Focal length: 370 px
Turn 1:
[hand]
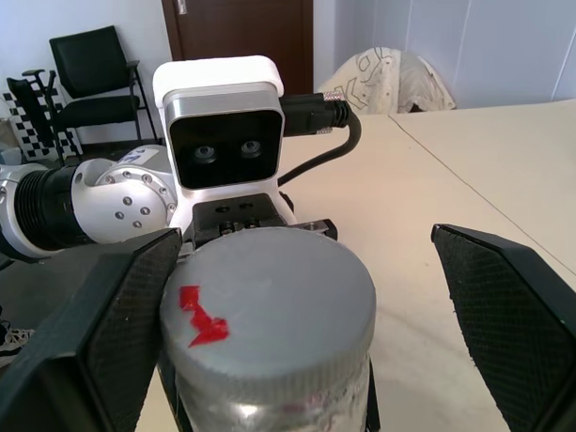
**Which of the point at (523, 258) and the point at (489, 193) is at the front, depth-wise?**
point at (523, 258)

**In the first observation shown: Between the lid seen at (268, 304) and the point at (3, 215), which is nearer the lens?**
lid seen at (268, 304)

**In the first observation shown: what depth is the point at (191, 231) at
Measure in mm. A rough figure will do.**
164

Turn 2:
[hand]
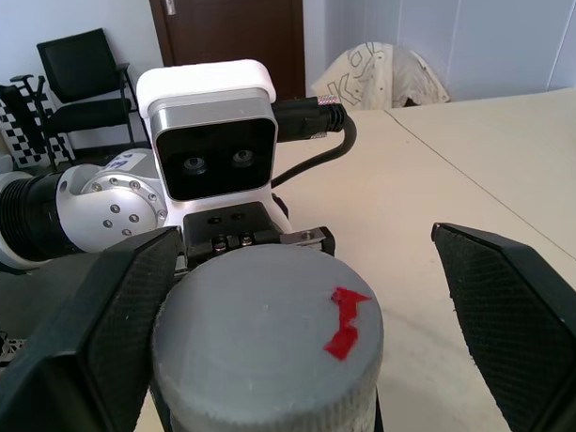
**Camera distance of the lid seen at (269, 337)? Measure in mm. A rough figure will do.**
71

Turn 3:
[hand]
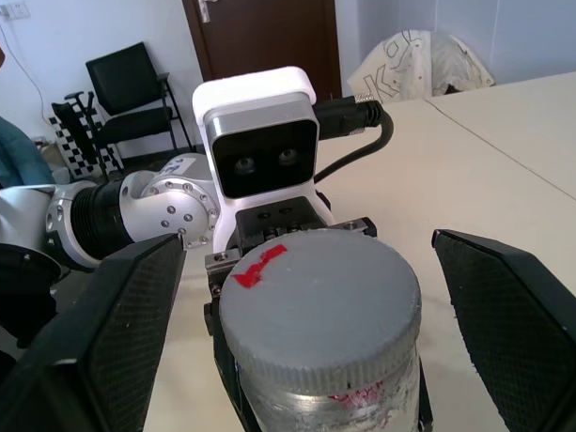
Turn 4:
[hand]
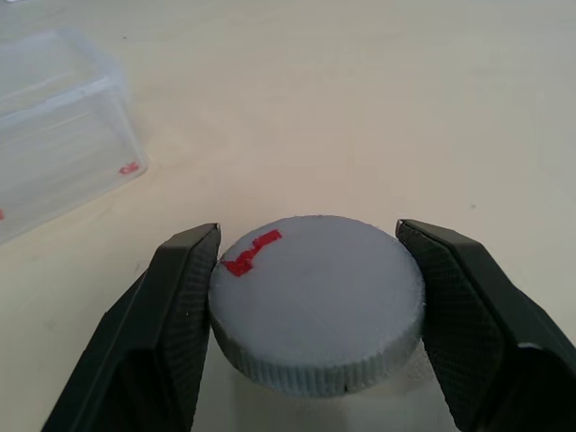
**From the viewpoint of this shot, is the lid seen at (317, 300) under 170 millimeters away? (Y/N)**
Y.

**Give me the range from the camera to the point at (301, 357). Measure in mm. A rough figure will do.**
66

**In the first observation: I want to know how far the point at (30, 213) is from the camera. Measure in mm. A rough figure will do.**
232

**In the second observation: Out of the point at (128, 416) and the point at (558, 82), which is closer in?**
point at (128, 416)

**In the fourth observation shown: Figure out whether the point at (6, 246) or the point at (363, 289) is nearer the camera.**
point at (363, 289)

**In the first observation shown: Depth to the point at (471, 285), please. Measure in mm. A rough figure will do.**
84

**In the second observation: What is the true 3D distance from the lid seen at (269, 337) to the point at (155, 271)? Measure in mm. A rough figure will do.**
28

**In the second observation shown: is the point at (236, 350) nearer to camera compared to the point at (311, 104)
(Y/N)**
Y.

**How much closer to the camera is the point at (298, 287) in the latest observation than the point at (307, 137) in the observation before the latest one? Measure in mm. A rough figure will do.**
64

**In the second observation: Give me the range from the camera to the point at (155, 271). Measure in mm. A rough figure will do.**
78

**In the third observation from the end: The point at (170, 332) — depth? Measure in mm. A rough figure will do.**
76

